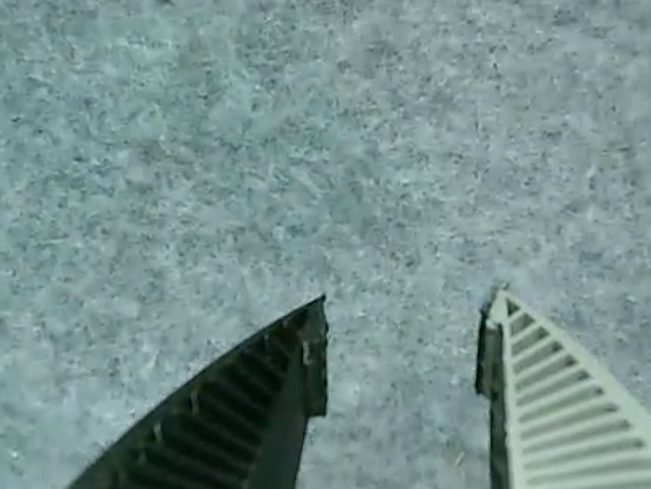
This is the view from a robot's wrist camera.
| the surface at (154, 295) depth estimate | 153 mm. |
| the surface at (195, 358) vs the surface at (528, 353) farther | The surface at (195, 358). |
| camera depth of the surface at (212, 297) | 152 mm. |
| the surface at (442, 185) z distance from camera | 144 mm. |
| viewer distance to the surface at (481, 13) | 140 mm. |
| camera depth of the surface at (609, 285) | 142 mm. |
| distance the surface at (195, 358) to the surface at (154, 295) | 15 mm. |
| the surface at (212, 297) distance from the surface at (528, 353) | 69 mm. |
